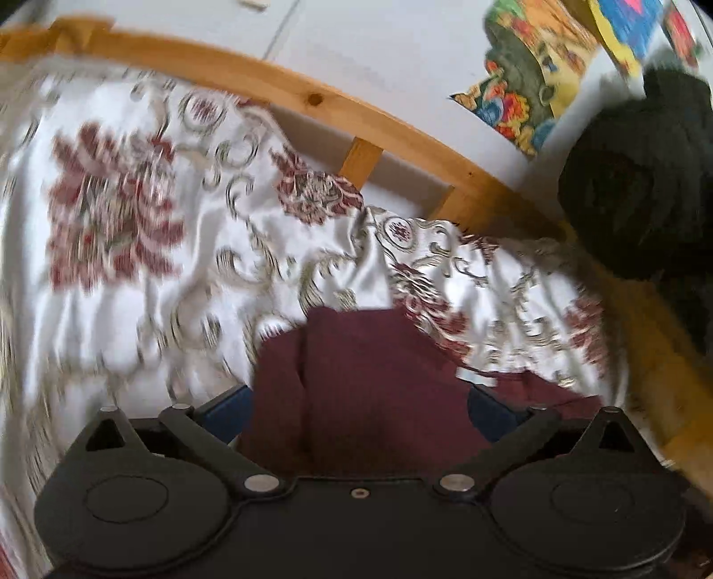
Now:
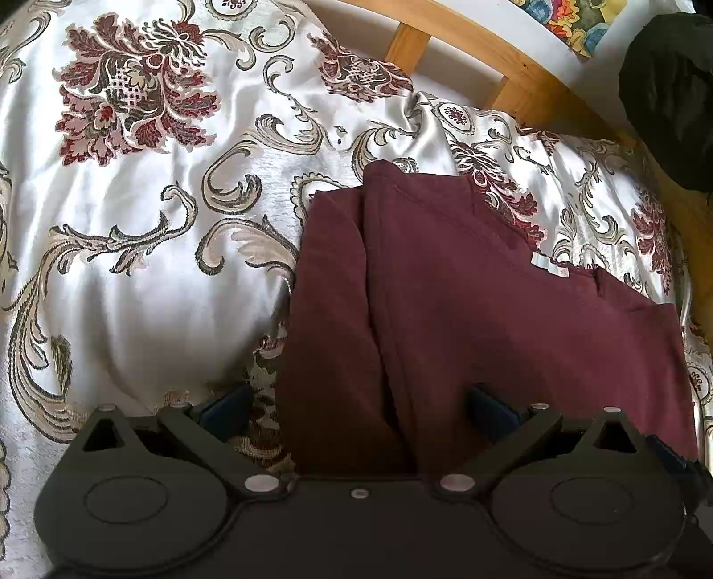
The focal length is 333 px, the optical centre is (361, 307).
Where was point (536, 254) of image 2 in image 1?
[463, 369]
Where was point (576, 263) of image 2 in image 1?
[504, 370]
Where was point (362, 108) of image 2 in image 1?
[312, 233]
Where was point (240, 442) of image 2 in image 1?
hidden
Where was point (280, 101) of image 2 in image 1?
[239, 230]
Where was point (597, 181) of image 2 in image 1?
[533, 284]
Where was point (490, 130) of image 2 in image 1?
[432, 244]
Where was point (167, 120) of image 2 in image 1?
[140, 250]
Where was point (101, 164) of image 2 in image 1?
[85, 291]
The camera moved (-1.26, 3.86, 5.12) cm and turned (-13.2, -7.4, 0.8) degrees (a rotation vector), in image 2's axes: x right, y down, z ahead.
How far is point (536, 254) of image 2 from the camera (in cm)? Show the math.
Match in image 1: (463, 369)
Lens distortion: too large to triangulate
Depth: about 28.8 cm
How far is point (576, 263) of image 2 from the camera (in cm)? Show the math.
Match in image 1: (504, 370)
Lens distortion: too large to triangulate
Depth: about 32.0 cm
